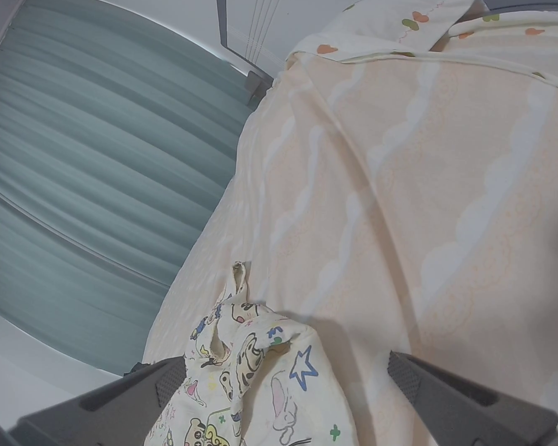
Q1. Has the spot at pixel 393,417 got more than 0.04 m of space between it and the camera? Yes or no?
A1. yes

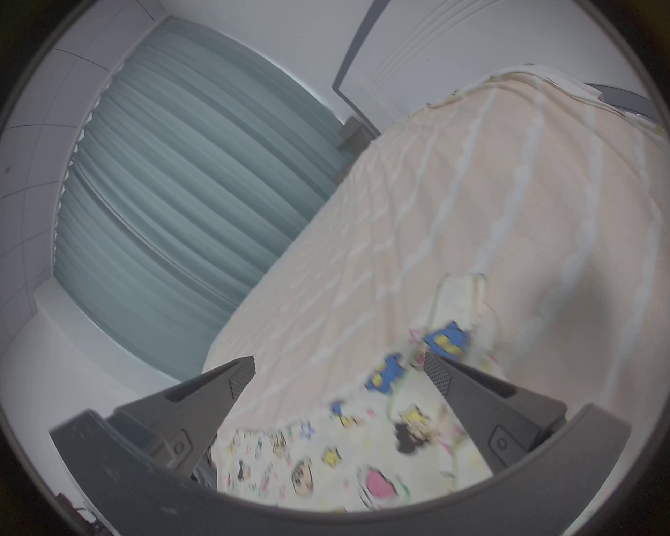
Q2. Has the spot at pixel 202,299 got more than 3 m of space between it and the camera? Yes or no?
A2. no

